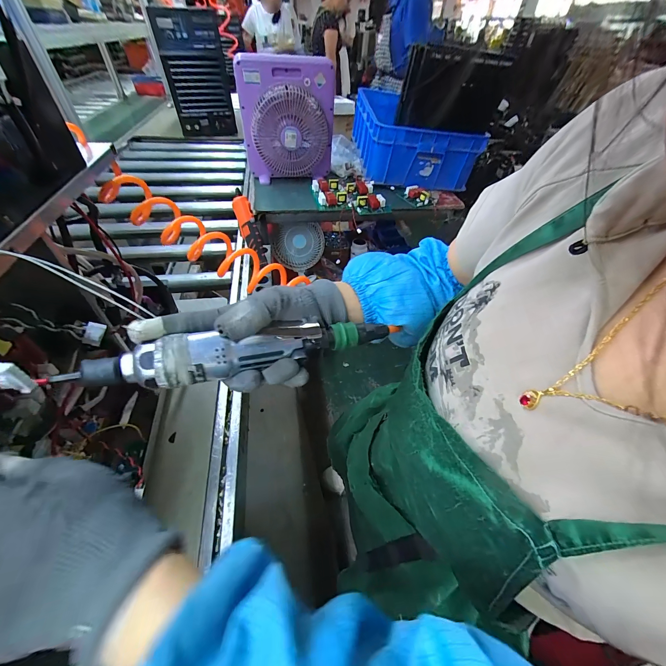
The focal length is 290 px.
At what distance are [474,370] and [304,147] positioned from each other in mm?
1034

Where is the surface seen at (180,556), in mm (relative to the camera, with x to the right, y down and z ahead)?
(-88, 129, 165)

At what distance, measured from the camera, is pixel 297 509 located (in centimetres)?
95.5

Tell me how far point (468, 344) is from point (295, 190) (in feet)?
3.277

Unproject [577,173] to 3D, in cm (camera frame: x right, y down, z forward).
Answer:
(16.1, -10.5, 18.8)

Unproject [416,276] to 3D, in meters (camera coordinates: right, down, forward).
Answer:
(0.089, -0.060, 0.306)

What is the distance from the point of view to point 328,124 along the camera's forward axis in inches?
37.77

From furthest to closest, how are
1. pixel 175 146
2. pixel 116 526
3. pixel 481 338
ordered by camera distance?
pixel 175 146
pixel 481 338
pixel 116 526

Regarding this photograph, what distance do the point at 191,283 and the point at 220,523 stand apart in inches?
22.40

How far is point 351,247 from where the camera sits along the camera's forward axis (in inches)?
50.37

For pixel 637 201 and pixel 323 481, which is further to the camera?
pixel 323 481

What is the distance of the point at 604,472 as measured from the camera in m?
0.137

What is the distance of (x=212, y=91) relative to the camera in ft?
4.284

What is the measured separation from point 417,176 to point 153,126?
4.778ft

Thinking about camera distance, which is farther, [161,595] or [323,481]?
[323,481]

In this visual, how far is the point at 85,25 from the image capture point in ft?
3.867

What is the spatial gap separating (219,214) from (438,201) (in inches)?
31.48

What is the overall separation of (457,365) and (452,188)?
3.724ft

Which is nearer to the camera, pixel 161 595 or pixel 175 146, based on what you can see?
pixel 161 595

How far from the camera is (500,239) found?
0.234 meters

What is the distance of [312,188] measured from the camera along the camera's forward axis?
1020 mm

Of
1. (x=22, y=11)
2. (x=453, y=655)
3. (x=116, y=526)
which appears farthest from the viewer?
(x=22, y=11)

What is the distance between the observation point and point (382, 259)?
0.315m
